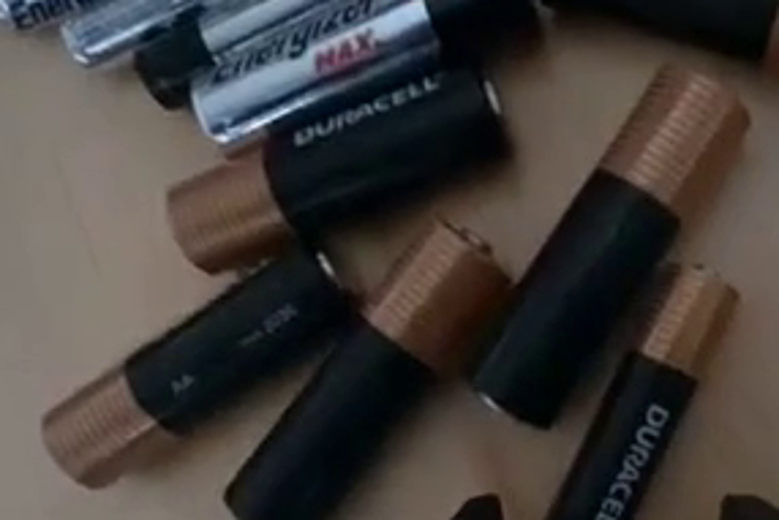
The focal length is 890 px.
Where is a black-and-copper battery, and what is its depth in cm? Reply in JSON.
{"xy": [442, 289], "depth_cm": 11.7}
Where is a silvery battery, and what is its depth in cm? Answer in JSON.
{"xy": [290, 72], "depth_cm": 12.2}
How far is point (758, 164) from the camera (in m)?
0.117
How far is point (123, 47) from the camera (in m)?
0.137
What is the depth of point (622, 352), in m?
0.119
